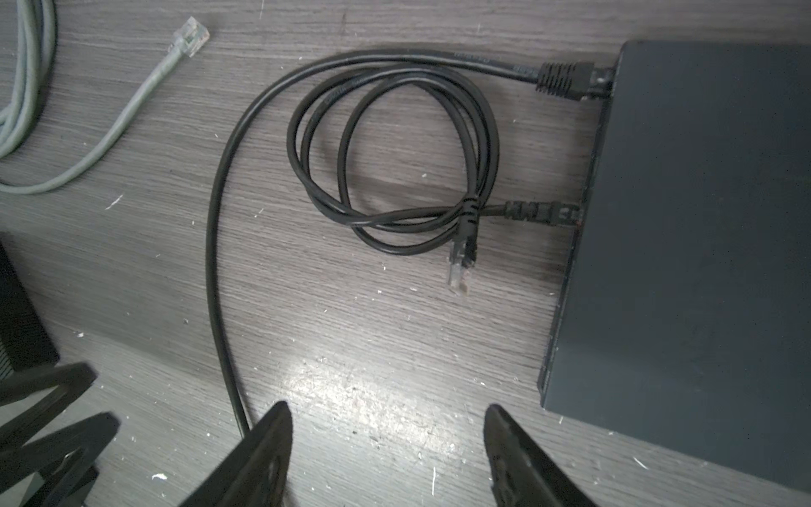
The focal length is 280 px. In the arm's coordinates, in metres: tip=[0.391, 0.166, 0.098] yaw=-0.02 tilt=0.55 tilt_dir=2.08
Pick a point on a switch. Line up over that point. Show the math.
Switch: pixel (701, 219)
Going straight down, the gripper lands at: (425, 344)
Error right in the image ~ 0.119 m
Error up in the image ~ 0.065 m
Image right, in the arm's axes = (cos(yaw), sin(yaw)) = (cos(-0.02), sin(-0.02)) = (1.000, -0.020)
Image up, in the arm's axes = (-sin(yaw), cos(yaw)) = (0.020, 1.000)
Move = error right * image right + error up * image up = 0.119 * (1.000, -0.020) + 0.065 * (0.020, 1.000) = (0.120, 0.063) m
New position = tip + move = (0.391, 0.166) + (0.120, 0.063) = (0.511, 0.229) m
Distance to move = sqrt(0.120**2 + 0.063**2) = 0.136 m
Lined up before the move (within 0.02 m)? 0.136 >= 0.02, so no
